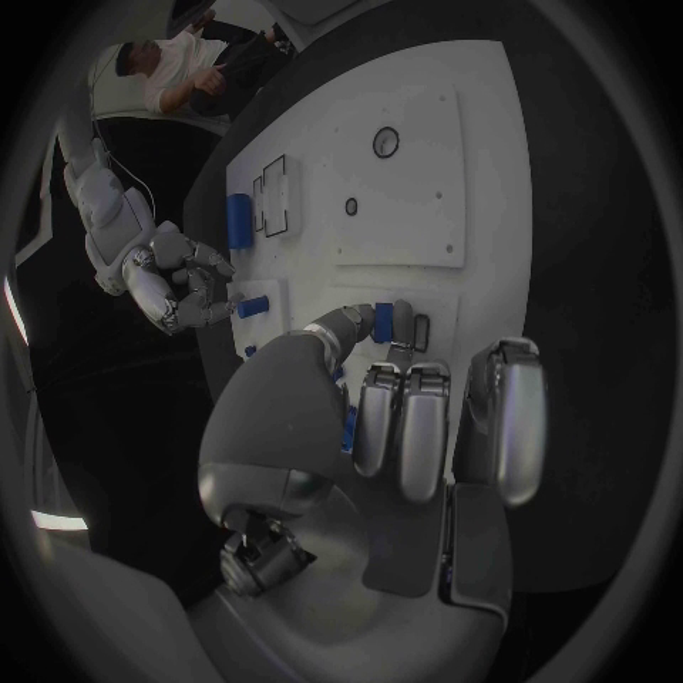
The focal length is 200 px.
<question>Find the distance between the point at column 389, row 266 and the camera. [cm]</question>
<answer>15.0</answer>
<question>I'd like the distance from the camera to the point at column 505, row 224. [cm]</question>
<answer>9.4</answer>
<question>Is it the point at column 204, row 312 or the point at column 394, row 189 that's closer to the camera?</question>
<answer>point at column 394, row 189</answer>
<question>Pick the farther one: the point at column 226, row 299 or the point at column 201, row 288.</question>
<answer>point at column 226, row 299</answer>
<question>Is the point at column 401, row 326 more distant from the camera than 6.9cm?</question>
<answer>Yes.</answer>
<question>How long would a straight line from the point at column 505, row 224 to the point at column 394, row 189 be? [cm]</question>
<answer>8.2</answer>
